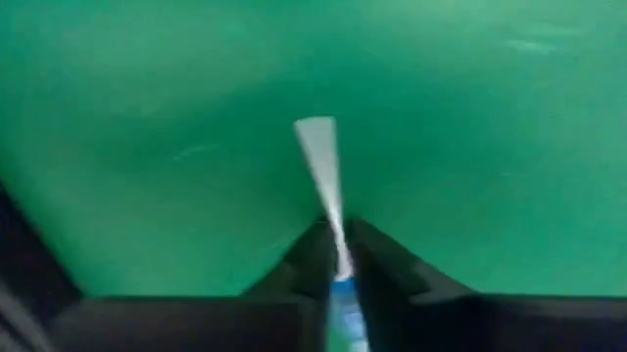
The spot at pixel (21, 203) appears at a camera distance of 4.2 inches.
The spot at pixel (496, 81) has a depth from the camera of 3.4 inches.
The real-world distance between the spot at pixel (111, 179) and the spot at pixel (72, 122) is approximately 0.8 inches.
